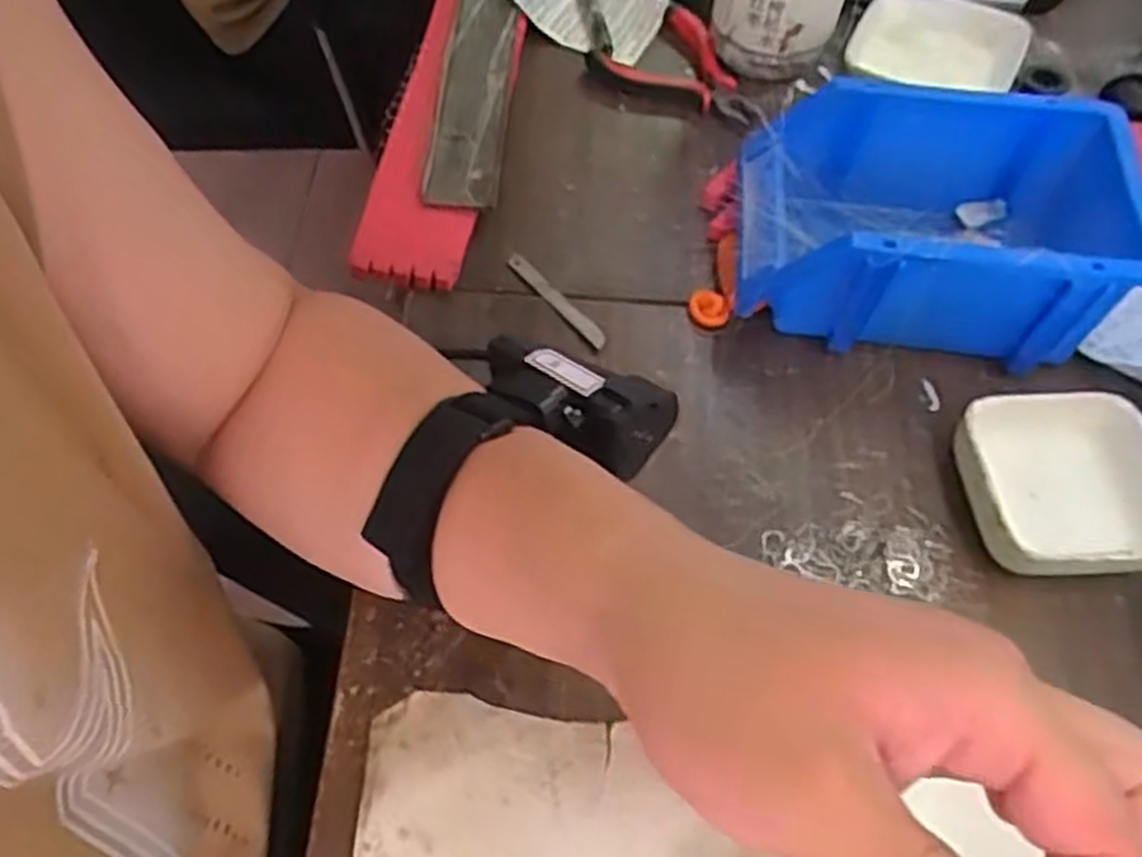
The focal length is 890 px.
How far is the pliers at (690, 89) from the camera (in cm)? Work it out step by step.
Edges: (590, 53), (761, 111)
Actual span across the line of sight ≈ 11.9 cm
Span in the image = √((761 − 590)² + (111 − 53)²) = 181 px
Depth = focal length × actual span ÷ span in the image = 890 × 11.9 ÷ 181 = 58.5 cm
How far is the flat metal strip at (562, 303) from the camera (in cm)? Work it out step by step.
Edges: (509, 256), (605, 348)
Actual span across the line of sight ≈ 7.2 cm
Span in the image = √((605 − 509)² + (348 − 256)²) = 133 px
Depth = focal length × actual span ÷ span in the image = 890 × 7.2 ÷ 133 = 48.2 cm
